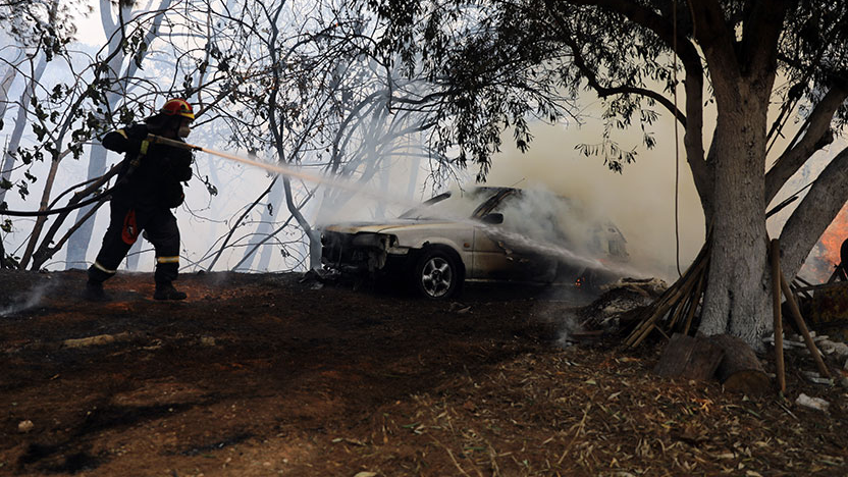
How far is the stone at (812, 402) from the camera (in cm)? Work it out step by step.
Edges: (795, 398), (828, 408)
Real size ≈ 22.9 cm
Size in the image = √((828 - 795)² + (408 - 398)²) = 34 px
Focal length ≈ 710 px
Distance from the camera = focal length × real size / size in the image = 710 × 22.9 / 34 = 478.2 cm
